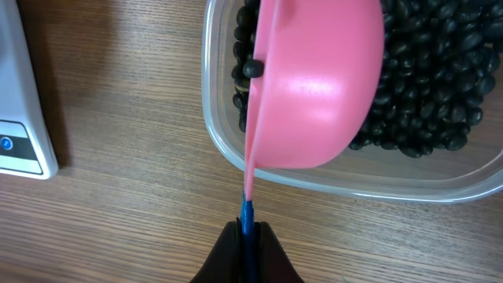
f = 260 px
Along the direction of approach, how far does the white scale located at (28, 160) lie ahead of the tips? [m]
Approx. 0.134 m.
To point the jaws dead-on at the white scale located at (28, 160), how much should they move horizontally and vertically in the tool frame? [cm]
Move the gripper 20.7 cm to the left and 4.4 cm down.
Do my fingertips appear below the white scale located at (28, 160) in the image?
Yes.
